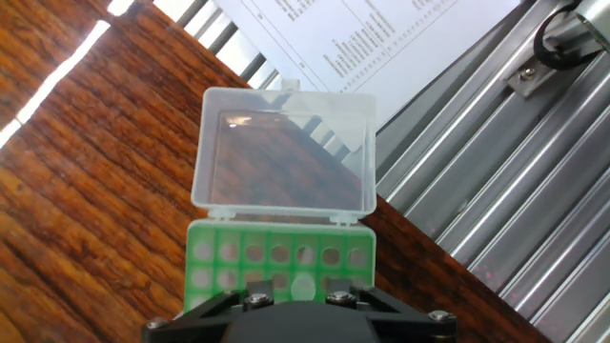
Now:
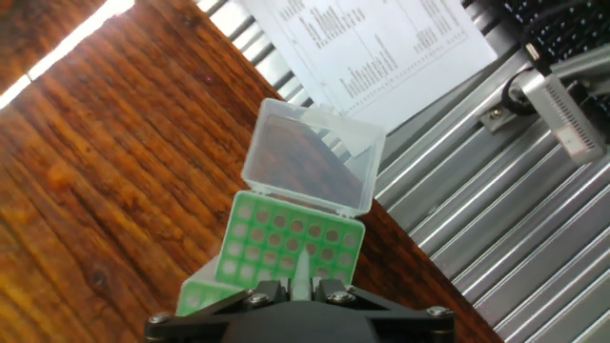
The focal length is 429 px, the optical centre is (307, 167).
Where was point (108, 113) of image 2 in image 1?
[39, 139]
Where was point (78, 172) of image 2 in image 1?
[10, 218]
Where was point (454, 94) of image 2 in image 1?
[470, 56]
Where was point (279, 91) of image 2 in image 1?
[250, 82]
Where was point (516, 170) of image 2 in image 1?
[563, 141]
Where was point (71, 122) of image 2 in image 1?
out of view
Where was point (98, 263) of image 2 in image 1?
[50, 327]
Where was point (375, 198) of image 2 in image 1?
[387, 201]
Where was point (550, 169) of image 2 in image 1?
[606, 134]
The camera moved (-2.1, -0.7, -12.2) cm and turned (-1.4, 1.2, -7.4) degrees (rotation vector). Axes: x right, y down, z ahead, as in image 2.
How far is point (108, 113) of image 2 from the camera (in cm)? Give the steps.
Same point in image 1: (39, 139)
Lens distortion: small
Without the rotation = (39, 139) rotated by (1.4, -1.2, 7.4) degrees = (32, 93)
Disparity in x = 32 - 108 = -76 px
Pixels from centre = 32 - 307 = -275 px
Depth = (focal length · move right - pixels from centre · move ahead) / disparity = (429 · (-2.1) - (-275) · (-12.2)) / (-76) = (-900.9 - 3355) / (-76) = -4255.9 / (-76) = 56.0 cm
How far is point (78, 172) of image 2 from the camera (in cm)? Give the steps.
Same point in image 1: (10, 218)
Lens distortion: small
Without the rotation = (10, 218) rotated by (1.4, -1.2, 7.4) degrees = (-7, 168)
Disparity in x = -7 - 78 = -85 px
Pixels from centre = -7 - 307 = -314 px
Depth = (focal length · move right - pixels from centre · move ahead) / disparity = (429 · (-2.1) - (-314) · (-12.2)) / (-85) = (-900.9 - 3830.8) / (-85) = -4731.7 / (-85) = 55.7 cm
